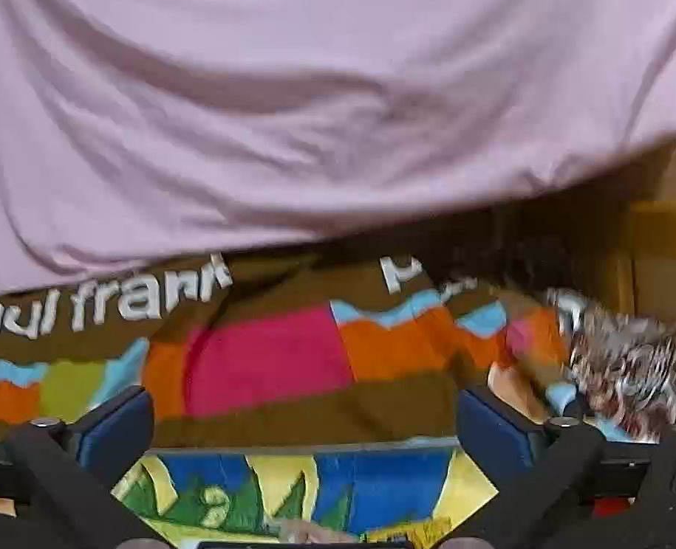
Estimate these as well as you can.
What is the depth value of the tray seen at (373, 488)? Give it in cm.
36.7
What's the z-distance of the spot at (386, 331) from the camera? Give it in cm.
49.3
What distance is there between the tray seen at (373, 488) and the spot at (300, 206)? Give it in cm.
32.5
